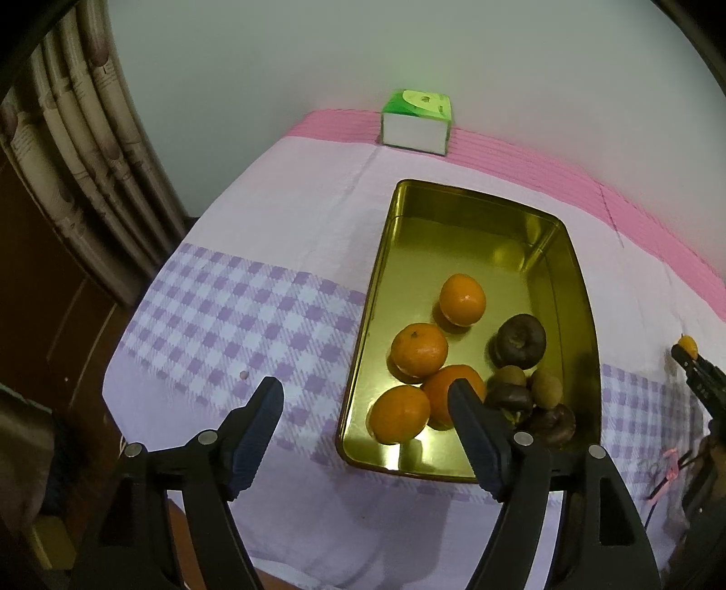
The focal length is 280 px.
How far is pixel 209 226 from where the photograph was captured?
10.82 inches

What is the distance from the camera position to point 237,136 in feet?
1.796

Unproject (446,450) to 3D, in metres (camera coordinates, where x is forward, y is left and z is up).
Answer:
(0.167, -0.056, -0.098)

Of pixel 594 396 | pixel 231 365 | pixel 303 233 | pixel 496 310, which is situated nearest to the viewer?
pixel 594 396

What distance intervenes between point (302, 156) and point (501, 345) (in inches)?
13.42

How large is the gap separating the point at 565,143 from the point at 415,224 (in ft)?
1.225

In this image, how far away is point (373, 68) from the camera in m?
0.348

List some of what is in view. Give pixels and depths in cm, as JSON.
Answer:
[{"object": "green box", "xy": [415, 123], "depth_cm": 31.3}, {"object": "gold tin", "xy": [586, 318], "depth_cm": 17.0}]

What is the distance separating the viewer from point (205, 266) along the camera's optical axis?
245 mm

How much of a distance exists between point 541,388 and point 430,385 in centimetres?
7.9

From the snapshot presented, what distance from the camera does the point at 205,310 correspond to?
222 mm

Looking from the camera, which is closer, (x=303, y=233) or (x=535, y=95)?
(x=303, y=233)

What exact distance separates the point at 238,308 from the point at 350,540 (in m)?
0.201

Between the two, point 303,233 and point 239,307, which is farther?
point 303,233

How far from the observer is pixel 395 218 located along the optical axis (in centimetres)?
26.5

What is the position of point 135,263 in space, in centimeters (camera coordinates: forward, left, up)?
(75.2, 82.9, 15.8)

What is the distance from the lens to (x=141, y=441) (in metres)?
0.157

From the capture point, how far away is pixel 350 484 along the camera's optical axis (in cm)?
15.7
